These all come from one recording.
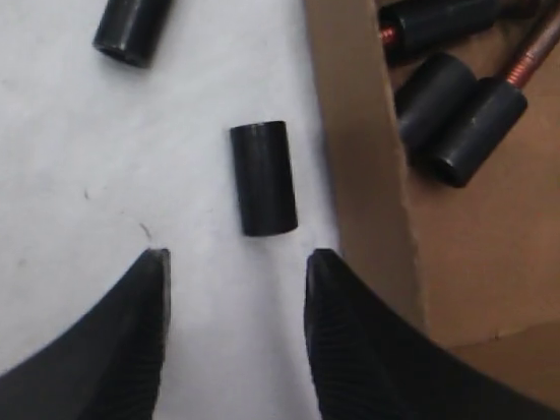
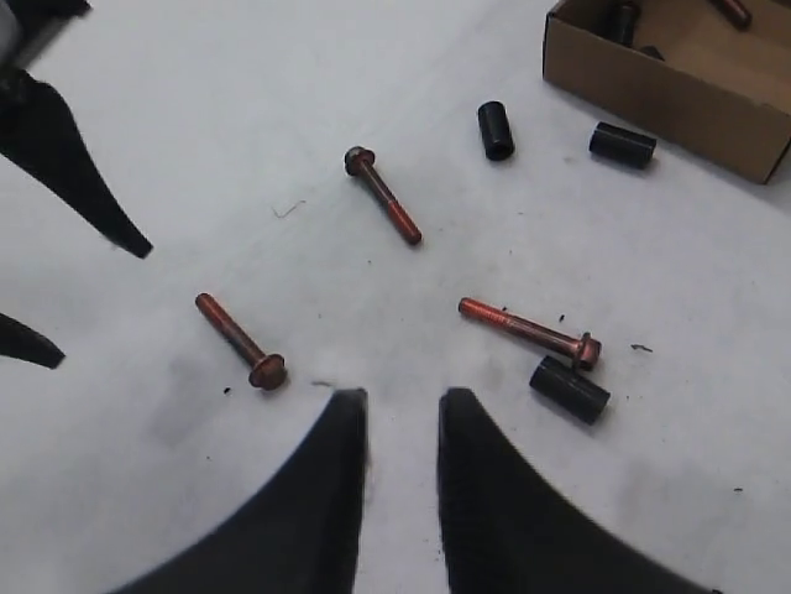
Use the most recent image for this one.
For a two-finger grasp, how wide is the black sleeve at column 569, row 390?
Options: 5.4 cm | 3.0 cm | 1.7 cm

1.7 cm

